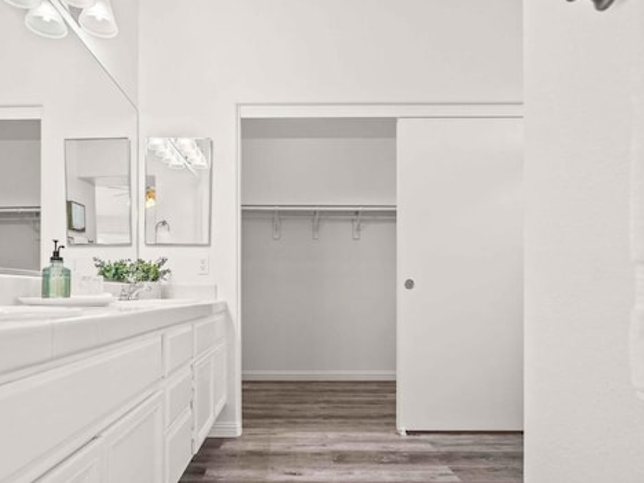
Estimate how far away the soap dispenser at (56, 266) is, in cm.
175.6
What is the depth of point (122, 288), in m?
2.498
